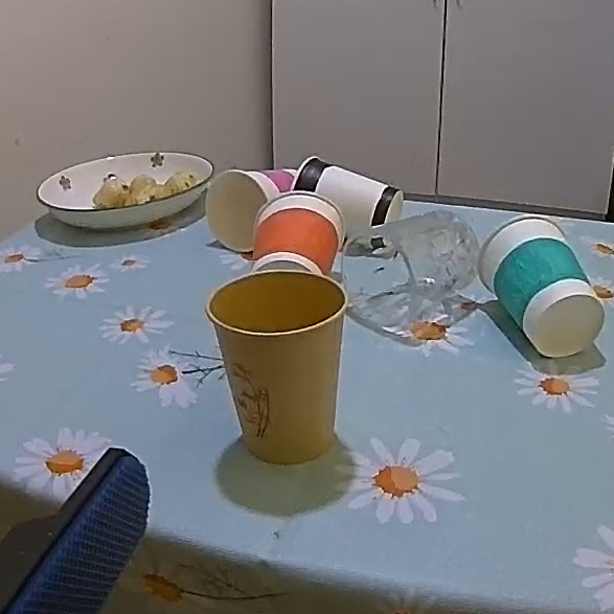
Prompt: will need to grip the brown paper cup located at (x=301, y=361), how wide is it
Use a full sentence.
Response: For the brown paper cup located at (x=301, y=361), the width is 2.2 inches.

Prompt: Tell me how wide the teal-sleeved cup located at (x=527, y=262) is. Use a full sentence.
Response: A grasp on the teal-sleeved cup located at (x=527, y=262) requires a jaw opening of about 2.4 inches.

Prompt: Can you estimate how long the teal-sleeved cup located at (x=527, y=262) is? Use a full sentence.
Response: Based on the photo, the length of the teal-sleeved cup located at (x=527, y=262) is estimated at 4.2 inches.

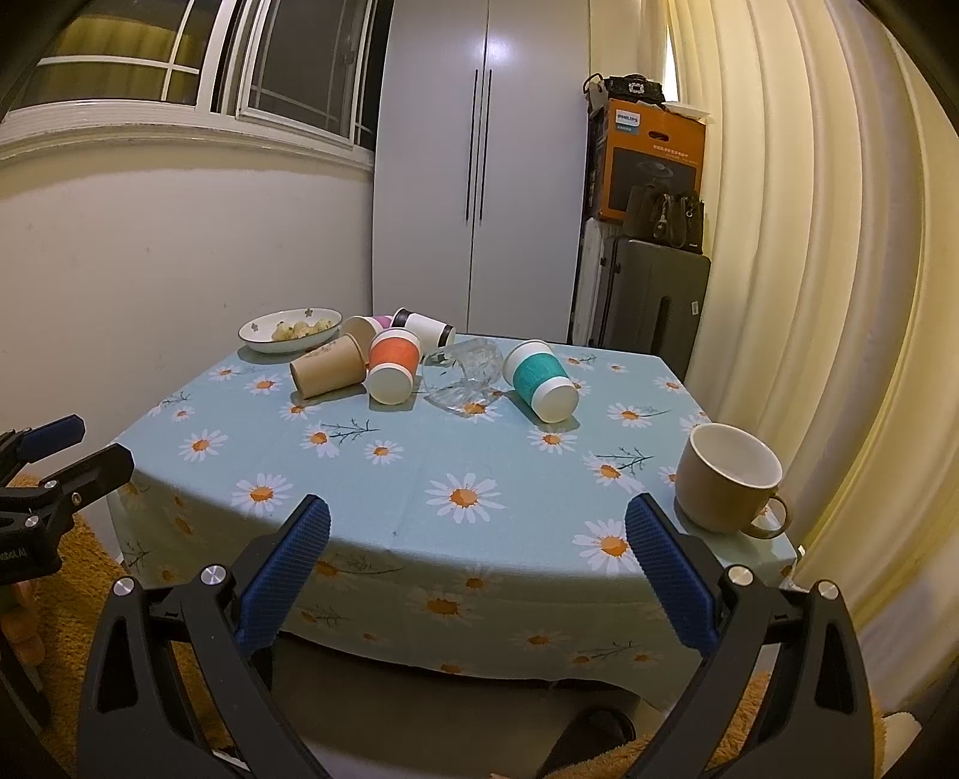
Prompt: will need to grip the teal-sleeved paper cup located at (x=534, y=371), how wide is it
Use a full sentence.
Response: For the teal-sleeved paper cup located at (x=534, y=371), the width is 2.3 inches.

Prompt: Can you estimate how long the teal-sleeved paper cup located at (x=534, y=371) is? Use a full sentence.
Response: Based on the photo, the length of the teal-sleeved paper cup located at (x=534, y=371) is estimated at 4.3 inches.

